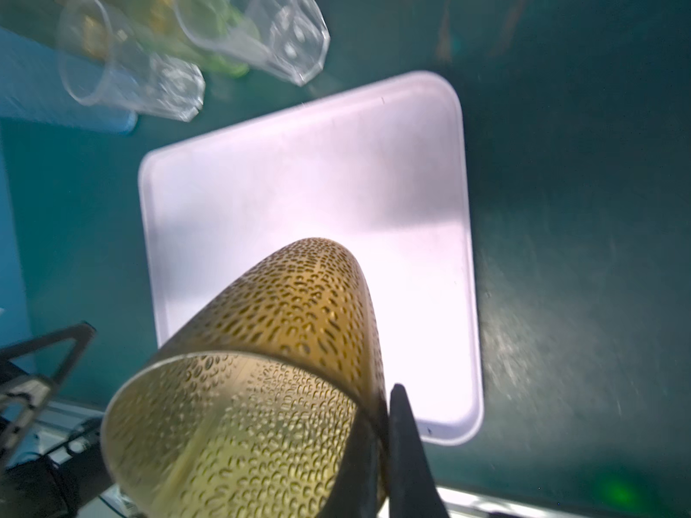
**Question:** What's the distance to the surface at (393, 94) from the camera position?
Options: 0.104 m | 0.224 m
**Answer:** 0.224 m

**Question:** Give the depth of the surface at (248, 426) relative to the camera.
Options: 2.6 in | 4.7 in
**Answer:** 4.7 in

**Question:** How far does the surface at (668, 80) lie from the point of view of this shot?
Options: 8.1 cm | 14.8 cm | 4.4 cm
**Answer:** 14.8 cm

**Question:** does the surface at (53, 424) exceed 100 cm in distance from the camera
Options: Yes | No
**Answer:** No

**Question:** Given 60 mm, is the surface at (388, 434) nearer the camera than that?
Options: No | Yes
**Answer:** No

